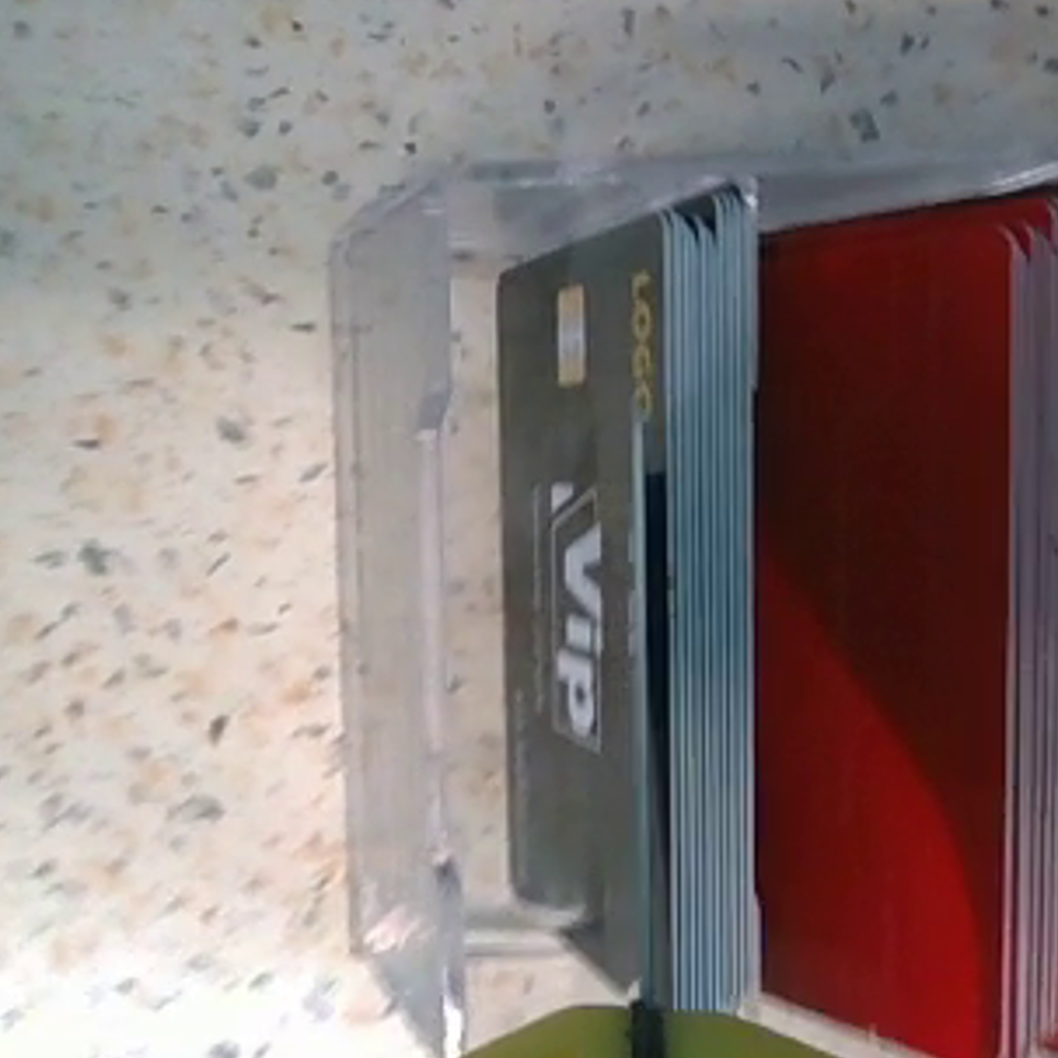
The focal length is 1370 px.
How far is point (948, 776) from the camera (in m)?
0.139
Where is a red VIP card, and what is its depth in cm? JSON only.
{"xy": [895, 745], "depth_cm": 14.3}
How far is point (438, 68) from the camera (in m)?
0.188
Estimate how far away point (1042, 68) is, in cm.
19.1
